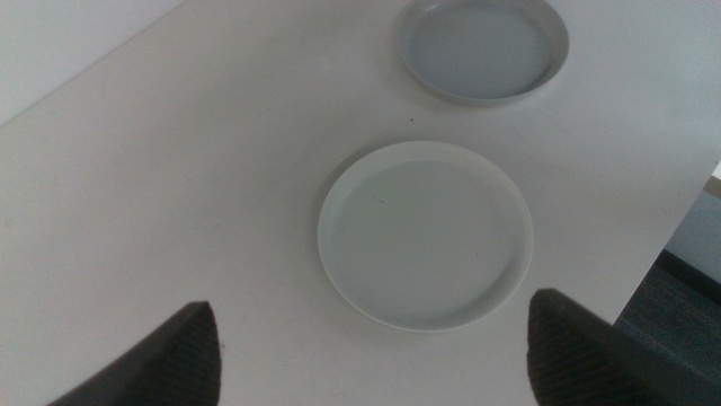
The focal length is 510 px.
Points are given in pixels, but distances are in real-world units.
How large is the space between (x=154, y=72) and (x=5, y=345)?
0.341 metres

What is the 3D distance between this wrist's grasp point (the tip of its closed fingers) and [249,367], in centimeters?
33.6

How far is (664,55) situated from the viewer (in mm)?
581

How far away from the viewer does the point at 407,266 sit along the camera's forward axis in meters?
0.458

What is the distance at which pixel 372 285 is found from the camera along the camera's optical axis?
1.478ft

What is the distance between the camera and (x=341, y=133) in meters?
0.553

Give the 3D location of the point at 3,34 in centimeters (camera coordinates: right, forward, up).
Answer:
(-36.7, 52.5, 17.4)

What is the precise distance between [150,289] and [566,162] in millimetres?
416

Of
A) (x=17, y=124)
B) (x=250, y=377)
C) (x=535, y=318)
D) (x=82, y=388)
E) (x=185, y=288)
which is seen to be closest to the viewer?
(x=82, y=388)

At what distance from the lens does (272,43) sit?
646mm

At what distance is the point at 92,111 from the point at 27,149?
0.080m

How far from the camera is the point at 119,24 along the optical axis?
614 mm

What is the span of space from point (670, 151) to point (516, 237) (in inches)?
7.63

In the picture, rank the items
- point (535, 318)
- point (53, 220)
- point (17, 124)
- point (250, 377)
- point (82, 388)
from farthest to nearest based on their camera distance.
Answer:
1. point (17, 124)
2. point (53, 220)
3. point (250, 377)
4. point (535, 318)
5. point (82, 388)

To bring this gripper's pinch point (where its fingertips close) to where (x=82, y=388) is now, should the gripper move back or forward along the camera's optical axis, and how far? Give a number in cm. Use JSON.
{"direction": "back", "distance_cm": 3.7}

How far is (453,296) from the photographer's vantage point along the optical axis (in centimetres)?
44.2

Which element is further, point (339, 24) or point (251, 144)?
point (339, 24)

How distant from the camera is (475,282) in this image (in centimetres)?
44.7

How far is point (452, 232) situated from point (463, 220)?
0.017 meters

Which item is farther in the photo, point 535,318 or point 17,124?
point 17,124

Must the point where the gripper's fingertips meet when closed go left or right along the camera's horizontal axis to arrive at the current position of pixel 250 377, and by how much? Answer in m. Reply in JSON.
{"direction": "left", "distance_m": 0.094}

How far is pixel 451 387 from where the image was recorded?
40.8 cm

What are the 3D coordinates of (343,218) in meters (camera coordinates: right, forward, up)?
(-0.016, 0.487, -0.014)

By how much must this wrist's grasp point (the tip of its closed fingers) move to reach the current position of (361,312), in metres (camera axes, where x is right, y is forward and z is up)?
(-0.003, 0.324, -0.064)

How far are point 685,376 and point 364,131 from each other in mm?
487

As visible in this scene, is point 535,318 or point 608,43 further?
point 608,43

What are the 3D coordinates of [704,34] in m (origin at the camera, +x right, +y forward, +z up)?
(0.402, 0.596, 0.197)
